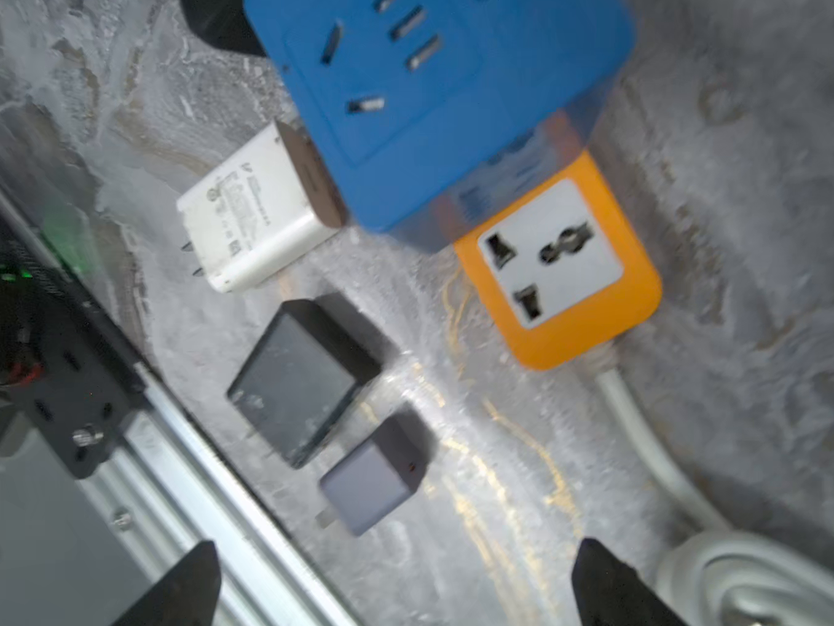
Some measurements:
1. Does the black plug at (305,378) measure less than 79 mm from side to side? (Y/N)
Y
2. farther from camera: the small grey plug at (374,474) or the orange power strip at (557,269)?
small grey plug
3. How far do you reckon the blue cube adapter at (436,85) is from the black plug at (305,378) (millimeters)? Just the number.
118
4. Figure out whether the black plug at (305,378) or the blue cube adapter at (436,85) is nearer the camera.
blue cube adapter
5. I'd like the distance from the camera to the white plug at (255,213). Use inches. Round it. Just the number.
7
